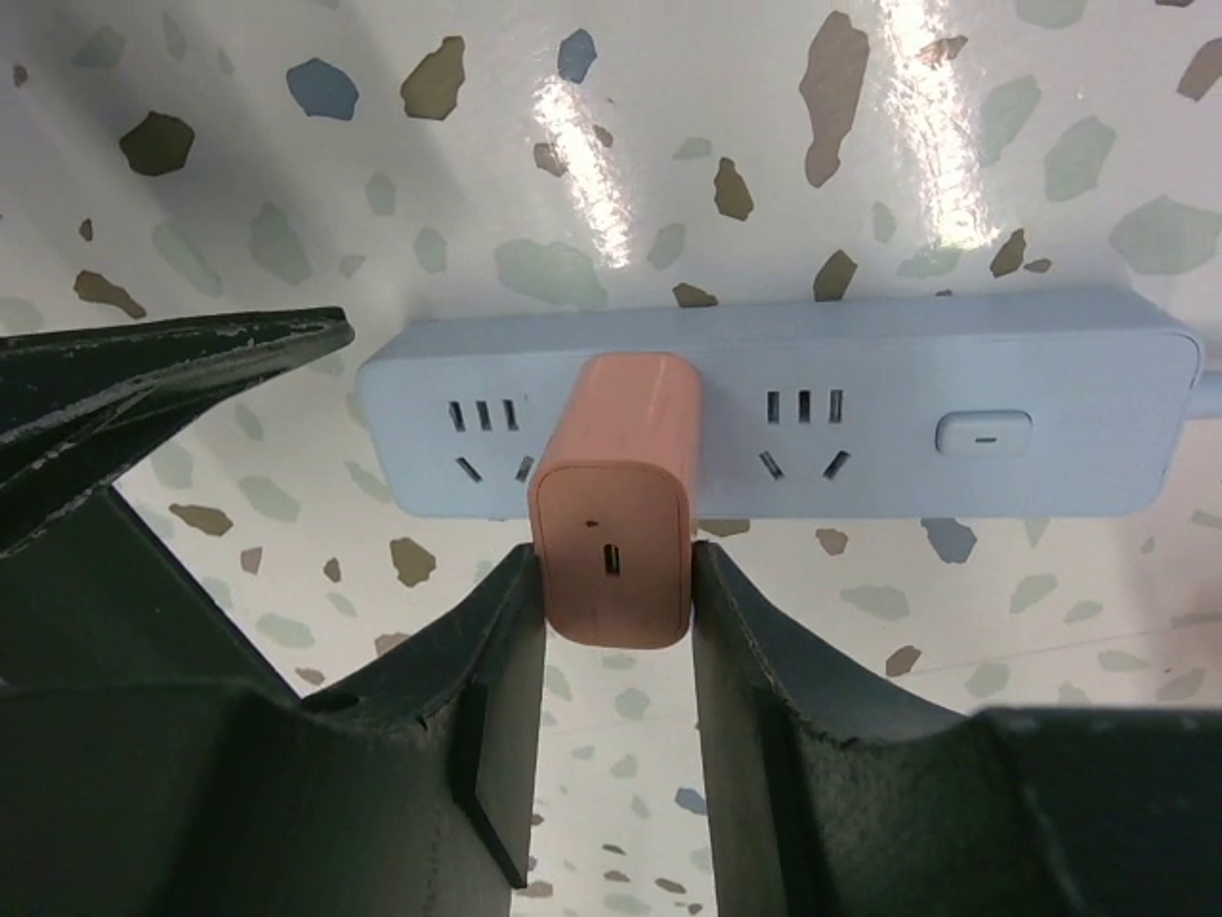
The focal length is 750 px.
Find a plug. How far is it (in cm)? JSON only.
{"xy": [613, 486], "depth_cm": 12.1}
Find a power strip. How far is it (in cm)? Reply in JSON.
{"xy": [1024, 402], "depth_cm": 14.8}
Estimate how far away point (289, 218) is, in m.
0.179
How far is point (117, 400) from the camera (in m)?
0.108
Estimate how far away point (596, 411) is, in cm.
13.1
